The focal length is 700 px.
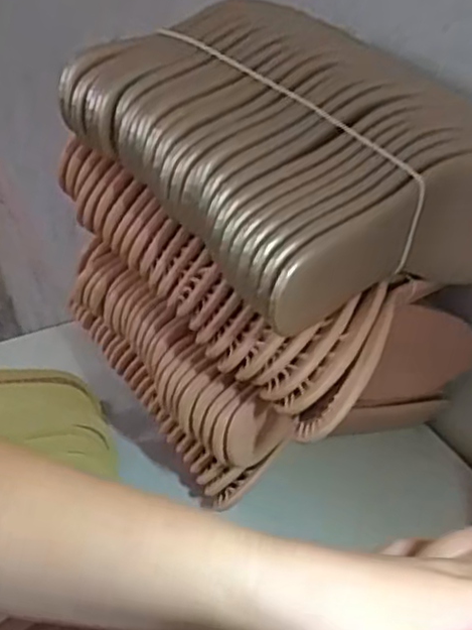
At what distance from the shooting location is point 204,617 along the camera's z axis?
0.253 m

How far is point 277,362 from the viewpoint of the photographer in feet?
1.365

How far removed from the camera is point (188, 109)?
456 mm

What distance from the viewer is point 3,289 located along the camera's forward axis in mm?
1746

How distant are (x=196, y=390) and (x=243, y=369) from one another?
5.3 centimetres

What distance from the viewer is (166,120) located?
448 mm

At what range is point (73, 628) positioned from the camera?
1.119 feet

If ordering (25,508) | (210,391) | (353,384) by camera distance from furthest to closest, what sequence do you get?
(210,391), (353,384), (25,508)

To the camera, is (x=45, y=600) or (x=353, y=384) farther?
(x=353, y=384)

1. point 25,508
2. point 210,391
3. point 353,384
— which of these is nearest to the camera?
point 25,508

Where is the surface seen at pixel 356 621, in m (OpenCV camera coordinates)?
(0.043, 0.107, 0.239)

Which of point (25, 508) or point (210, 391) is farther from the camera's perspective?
point (210, 391)

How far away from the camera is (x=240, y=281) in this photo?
400 mm

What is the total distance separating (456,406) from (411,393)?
0.138 feet

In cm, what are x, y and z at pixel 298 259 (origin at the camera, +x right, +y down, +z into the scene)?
(2.8, -2.3, 36.9)

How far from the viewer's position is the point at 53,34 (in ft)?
3.776

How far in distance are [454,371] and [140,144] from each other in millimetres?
287

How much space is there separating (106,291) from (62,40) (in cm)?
72.2

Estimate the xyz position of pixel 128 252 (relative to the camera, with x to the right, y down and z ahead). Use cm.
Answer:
(-7.5, -3.9, 49.2)

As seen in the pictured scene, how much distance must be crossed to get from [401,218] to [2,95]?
3.887 ft

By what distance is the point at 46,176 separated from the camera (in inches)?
56.67

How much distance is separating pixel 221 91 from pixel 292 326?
0.167 meters
